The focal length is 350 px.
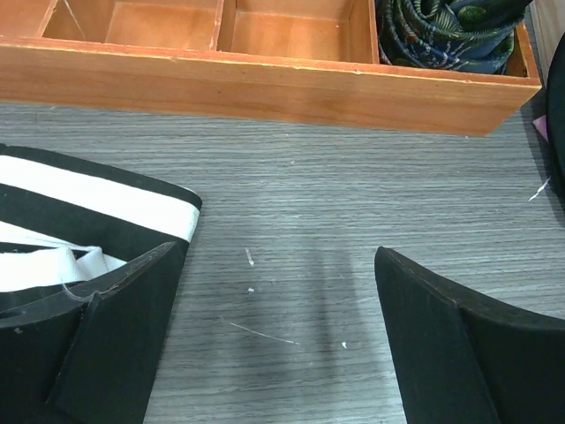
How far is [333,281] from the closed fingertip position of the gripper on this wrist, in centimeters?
5.3

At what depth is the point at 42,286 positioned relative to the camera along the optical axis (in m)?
0.152

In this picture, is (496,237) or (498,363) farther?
(496,237)

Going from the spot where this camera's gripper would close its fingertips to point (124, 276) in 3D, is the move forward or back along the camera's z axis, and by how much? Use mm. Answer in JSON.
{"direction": "back", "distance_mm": 46}

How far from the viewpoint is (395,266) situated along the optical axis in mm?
124

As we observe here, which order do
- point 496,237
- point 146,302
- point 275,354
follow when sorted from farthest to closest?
point 496,237
point 275,354
point 146,302

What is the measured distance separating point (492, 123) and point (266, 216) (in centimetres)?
15.1

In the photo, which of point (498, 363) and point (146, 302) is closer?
point (498, 363)

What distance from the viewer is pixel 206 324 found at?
0.176m

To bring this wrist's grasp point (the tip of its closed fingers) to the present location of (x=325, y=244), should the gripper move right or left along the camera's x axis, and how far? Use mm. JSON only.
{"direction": "right", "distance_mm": 26}

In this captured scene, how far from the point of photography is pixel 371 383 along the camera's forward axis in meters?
0.172

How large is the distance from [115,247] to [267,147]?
4.05 inches

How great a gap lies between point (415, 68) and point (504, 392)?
0.160m

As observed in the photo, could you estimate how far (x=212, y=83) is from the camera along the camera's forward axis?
0.622ft

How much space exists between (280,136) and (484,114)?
122mm

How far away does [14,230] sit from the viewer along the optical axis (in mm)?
168

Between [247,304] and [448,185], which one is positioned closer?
[247,304]

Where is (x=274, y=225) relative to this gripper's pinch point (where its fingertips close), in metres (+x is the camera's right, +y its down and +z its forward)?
(-0.002, -0.010, 0.047)

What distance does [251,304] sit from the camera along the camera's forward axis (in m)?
0.181

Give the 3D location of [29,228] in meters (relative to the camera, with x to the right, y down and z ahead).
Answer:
(-0.127, 0.007, 0.171)

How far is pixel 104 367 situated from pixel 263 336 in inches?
3.90

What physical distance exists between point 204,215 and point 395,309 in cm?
11.6

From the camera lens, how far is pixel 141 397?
11.0 centimetres

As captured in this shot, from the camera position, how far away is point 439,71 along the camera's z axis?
7.05 inches

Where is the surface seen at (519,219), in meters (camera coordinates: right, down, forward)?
(0.144, 0.003, 0.208)

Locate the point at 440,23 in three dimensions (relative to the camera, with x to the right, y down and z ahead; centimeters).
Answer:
(8.0, -9.7, 17.4)

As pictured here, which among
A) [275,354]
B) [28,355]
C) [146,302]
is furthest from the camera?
[275,354]
